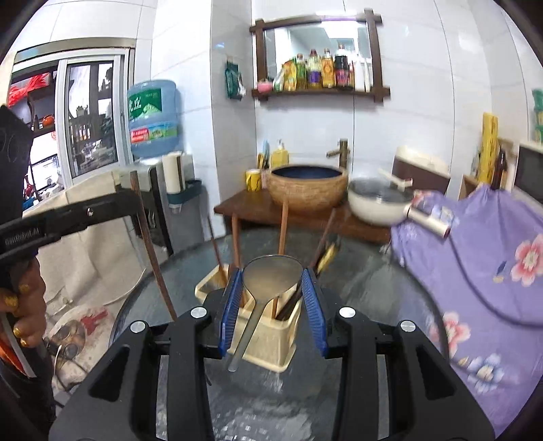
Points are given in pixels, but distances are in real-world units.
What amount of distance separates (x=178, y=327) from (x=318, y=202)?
0.81m

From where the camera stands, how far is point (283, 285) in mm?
122

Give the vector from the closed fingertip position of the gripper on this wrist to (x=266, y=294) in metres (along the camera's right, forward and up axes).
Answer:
(-0.004, -0.009, -0.009)

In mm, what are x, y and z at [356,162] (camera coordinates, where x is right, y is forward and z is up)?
(475, 1068, 313)

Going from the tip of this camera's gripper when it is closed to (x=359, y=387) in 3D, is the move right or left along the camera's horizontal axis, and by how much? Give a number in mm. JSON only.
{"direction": "right", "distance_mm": 24}

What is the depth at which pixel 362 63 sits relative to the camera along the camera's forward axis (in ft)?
2.53

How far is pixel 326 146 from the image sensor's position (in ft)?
3.62

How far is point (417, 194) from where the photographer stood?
0.72m

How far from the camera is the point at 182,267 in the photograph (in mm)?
571

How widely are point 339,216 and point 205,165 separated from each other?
68.6cm

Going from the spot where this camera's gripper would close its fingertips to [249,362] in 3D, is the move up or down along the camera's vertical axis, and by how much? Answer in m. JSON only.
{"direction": "down", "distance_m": 0.220}

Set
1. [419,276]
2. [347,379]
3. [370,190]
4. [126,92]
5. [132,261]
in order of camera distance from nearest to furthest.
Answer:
[347,379]
[419,276]
[370,190]
[126,92]
[132,261]

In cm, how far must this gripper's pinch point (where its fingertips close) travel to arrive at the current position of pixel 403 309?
43.1

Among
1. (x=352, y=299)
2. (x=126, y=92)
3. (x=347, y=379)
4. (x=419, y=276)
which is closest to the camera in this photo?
(x=347, y=379)

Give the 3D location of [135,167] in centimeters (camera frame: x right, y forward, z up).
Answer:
(-65.3, 83.4, 24.7)

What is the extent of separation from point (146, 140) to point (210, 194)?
43.8cm

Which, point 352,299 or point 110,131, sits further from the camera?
point 110,131

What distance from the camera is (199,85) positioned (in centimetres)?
82.0

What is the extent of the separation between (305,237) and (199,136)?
2.327ft

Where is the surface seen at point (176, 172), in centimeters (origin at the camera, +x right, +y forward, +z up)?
(-40.9, 82.6, 20.3)

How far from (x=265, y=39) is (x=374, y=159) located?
987 mm

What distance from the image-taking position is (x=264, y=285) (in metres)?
0.12

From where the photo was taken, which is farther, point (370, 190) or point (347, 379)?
point (370, 190)

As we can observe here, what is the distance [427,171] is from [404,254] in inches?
15.60

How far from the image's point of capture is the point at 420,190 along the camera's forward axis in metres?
0.74

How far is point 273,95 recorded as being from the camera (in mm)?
1043
